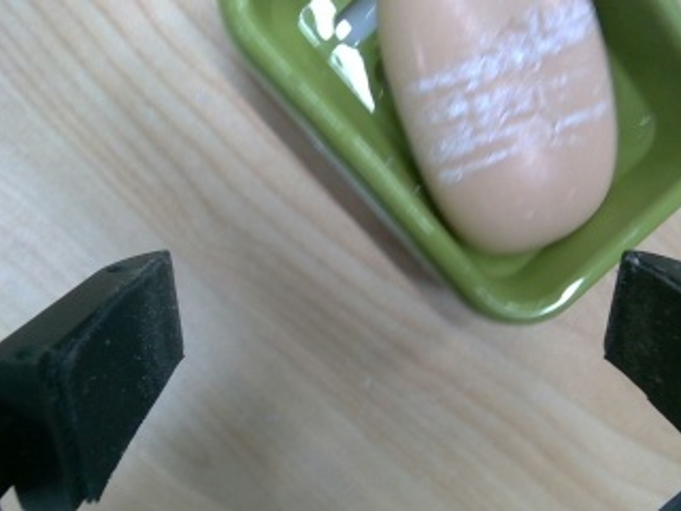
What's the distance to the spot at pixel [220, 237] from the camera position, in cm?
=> 15 cm.
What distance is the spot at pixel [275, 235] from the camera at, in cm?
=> 15 cm.
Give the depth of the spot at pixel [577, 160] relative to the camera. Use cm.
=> 12 cm.
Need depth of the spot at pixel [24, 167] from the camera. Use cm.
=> 15 cm.
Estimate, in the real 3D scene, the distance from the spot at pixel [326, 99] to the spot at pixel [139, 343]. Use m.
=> 0.07 m.
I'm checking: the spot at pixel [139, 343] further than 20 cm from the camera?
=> No.
